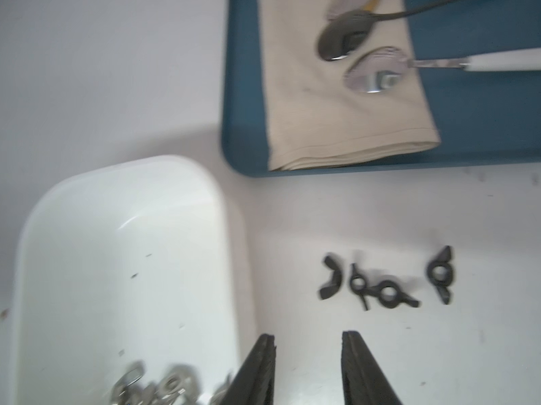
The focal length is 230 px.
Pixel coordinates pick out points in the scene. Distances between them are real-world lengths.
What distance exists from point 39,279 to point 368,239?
0.850 ft

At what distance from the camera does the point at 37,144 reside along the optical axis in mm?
265

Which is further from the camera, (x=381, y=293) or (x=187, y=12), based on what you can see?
(x=187, y=12)

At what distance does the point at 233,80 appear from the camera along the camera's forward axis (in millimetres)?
227

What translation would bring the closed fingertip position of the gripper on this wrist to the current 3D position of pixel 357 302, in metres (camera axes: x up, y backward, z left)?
(-0.022, -0.086, -0.060)

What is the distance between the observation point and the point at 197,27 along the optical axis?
9.96 inches

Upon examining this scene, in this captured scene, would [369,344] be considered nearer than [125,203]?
Yes

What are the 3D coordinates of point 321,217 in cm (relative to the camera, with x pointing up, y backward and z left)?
(-1.2, -19.6, -4.5)

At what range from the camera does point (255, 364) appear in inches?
2.75

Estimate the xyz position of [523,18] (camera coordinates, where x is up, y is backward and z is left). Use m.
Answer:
(0.142, -0.179, -0.210)

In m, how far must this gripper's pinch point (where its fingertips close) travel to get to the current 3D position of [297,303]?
0.099

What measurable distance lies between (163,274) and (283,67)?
0.207m

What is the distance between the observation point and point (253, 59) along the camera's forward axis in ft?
0.741

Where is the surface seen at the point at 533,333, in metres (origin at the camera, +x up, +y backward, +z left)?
(-0.089, -0.153, -0.192)

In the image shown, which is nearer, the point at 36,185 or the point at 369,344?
the point at 369,344

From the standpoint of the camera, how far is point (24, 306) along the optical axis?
17.3cm

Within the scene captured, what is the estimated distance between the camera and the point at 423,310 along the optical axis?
16.9 cm

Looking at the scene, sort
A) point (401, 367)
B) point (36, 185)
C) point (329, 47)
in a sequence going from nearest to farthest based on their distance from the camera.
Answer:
point (401, 367), point (329, 47), point (36, 185)

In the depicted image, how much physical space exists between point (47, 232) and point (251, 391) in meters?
0.214

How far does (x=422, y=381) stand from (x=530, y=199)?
0.157m

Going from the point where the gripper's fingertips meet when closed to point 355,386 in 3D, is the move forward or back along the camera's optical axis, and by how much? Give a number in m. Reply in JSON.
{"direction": "back", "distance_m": 0.023}

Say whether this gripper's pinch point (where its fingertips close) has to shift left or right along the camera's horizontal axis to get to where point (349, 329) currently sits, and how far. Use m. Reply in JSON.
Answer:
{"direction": "right", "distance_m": 0.053}

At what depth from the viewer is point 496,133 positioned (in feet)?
0.578

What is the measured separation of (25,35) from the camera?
0.973 feet

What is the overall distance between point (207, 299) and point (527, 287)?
0.827ft

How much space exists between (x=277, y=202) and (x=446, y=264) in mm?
141

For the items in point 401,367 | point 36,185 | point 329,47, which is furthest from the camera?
point 36,185
